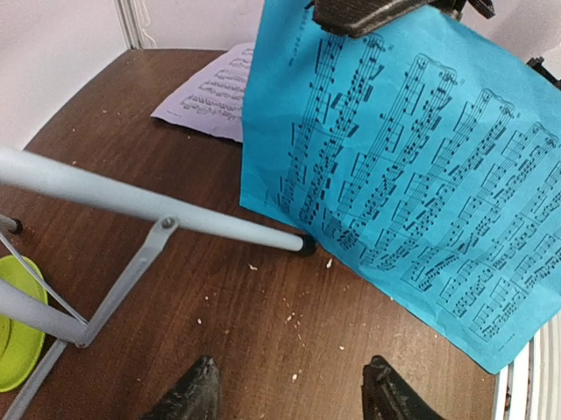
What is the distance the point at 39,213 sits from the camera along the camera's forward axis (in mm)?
282

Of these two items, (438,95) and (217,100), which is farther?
(217,100)

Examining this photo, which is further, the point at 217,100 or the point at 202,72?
the point at 202,72

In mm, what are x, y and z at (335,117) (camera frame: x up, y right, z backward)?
(59, 27, -162)

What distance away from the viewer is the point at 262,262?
10.29 inches

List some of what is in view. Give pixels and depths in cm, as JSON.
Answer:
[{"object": "tripod leg", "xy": [149, 206], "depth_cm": 12.3}]

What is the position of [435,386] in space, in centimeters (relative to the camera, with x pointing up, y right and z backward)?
(-14.1, 12.4, -20.0)

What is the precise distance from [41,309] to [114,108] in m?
0.368

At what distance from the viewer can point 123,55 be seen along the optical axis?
50.8cm

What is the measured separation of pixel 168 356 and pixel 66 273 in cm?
14.8

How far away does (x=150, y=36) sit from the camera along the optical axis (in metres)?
0.556

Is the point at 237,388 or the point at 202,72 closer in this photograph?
the point at 237,388

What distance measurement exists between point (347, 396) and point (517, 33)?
2.017 ft

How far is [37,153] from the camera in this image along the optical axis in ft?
1.128

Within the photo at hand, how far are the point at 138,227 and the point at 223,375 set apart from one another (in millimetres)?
169

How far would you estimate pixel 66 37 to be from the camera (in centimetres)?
37.9

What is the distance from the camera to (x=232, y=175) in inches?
12.45

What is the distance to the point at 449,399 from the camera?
0.193m
